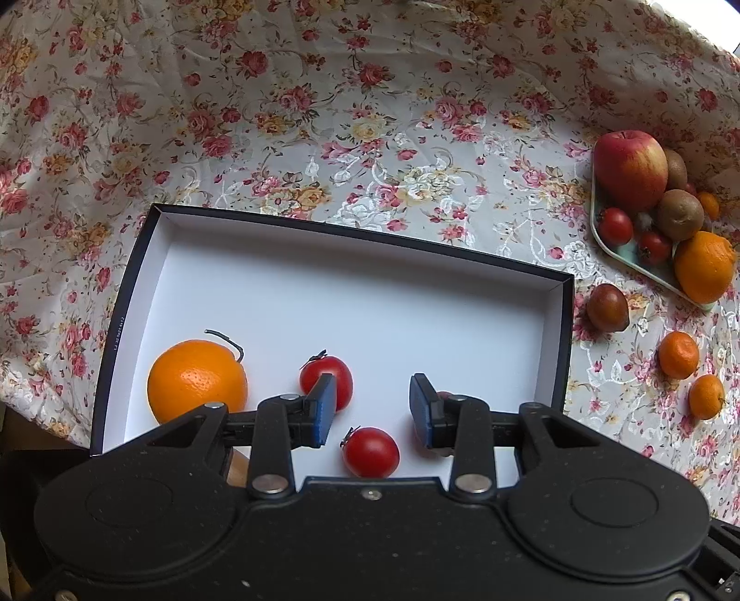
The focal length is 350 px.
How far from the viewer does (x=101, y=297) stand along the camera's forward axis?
25.4 centimetres

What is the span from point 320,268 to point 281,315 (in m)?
0.044

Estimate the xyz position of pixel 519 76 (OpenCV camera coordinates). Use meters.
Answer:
(0.140, -0.216, 0.257)

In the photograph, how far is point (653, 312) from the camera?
0.766ft

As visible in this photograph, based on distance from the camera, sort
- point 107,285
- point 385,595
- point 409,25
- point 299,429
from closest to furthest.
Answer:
point 385,595 < point 299,429 < point 409,25 < point 107,285

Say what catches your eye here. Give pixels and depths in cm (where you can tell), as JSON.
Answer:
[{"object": "dark fruit", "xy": [443, 396]}, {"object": "box", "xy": [138, 277], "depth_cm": 22.7}]

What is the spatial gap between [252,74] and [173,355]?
239 mm

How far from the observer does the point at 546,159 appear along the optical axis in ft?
0.908

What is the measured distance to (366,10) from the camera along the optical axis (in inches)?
8.55

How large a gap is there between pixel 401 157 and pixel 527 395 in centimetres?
21.9

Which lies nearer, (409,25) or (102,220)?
(409,25)

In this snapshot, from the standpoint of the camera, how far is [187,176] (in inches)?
11.13

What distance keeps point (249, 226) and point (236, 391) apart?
0.381 ft

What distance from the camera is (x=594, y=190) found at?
25.6cm

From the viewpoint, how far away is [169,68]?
7.95 inches

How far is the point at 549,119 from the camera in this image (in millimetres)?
282

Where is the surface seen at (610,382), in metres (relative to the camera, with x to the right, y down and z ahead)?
(0.188, 0.064, 0.221)

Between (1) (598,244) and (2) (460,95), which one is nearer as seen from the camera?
(1) (598,244)
